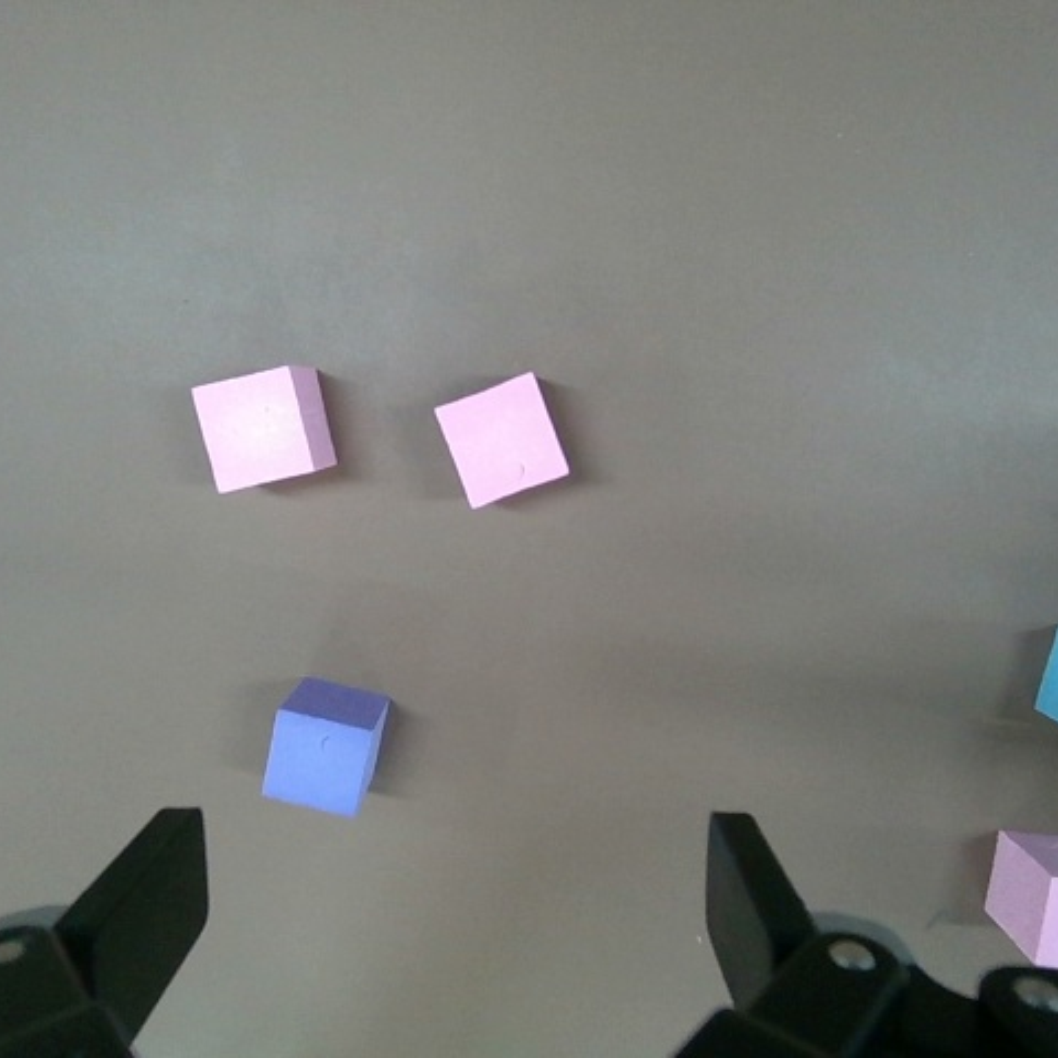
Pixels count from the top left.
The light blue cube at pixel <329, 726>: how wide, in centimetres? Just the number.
6.4

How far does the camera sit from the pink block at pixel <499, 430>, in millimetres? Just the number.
491

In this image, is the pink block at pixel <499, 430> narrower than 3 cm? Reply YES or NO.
NO.

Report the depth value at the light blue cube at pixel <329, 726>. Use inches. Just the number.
20.6

